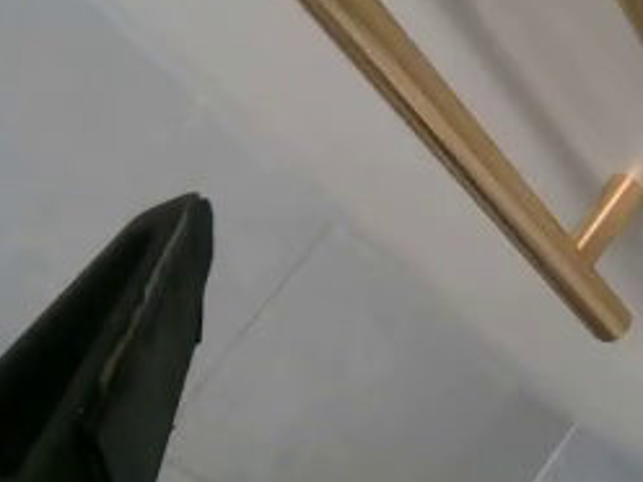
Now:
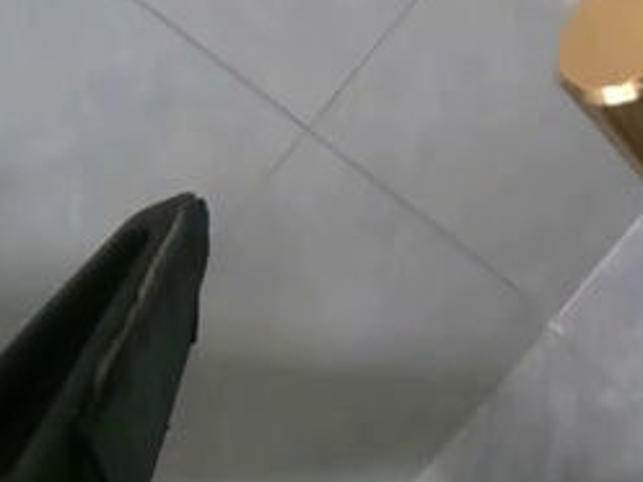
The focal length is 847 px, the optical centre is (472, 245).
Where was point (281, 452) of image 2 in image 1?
out of view
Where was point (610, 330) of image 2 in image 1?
out of view
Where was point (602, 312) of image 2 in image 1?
out of view
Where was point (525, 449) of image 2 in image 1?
out of view
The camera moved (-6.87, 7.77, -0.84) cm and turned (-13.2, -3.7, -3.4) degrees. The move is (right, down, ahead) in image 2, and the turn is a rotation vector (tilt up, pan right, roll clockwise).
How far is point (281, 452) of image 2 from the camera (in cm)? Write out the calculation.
In image 1: out of view, so can't triangulate
Estimated depth ≈ 78.5 cm
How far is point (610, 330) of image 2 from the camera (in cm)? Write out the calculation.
In image 1: out of view, so can't triangulate
Estimated depth ≈ 86.5 cm
